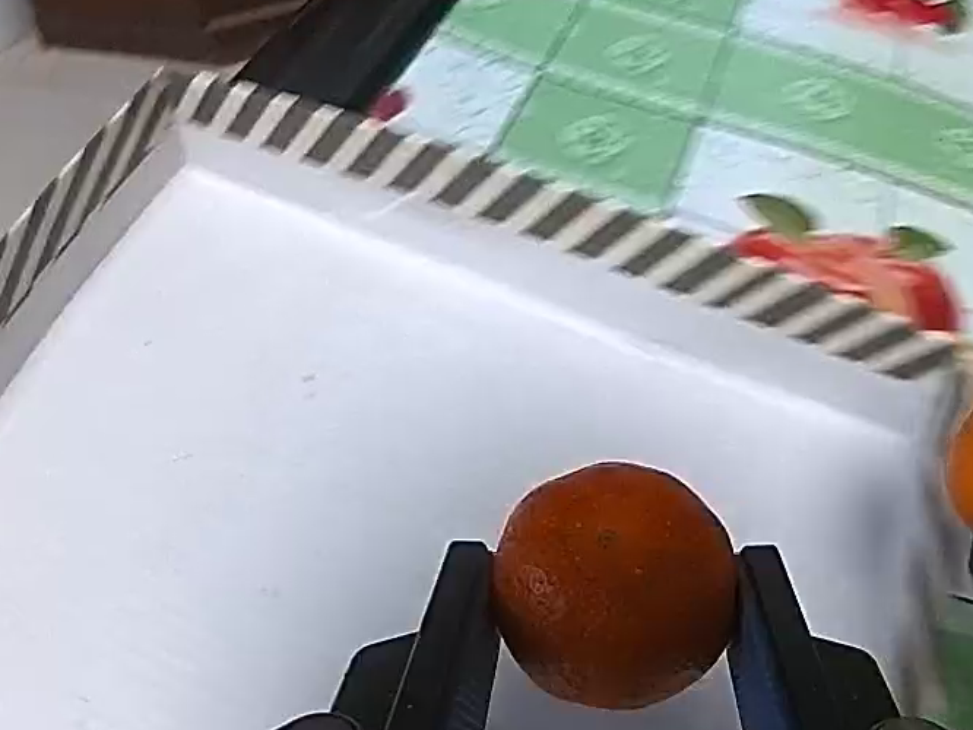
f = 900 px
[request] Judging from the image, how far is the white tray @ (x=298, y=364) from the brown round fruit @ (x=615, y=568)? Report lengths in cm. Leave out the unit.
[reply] 13.1
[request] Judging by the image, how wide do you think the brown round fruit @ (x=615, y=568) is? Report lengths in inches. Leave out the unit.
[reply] 1.2
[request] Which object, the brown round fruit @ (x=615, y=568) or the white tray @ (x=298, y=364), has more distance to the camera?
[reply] white tray
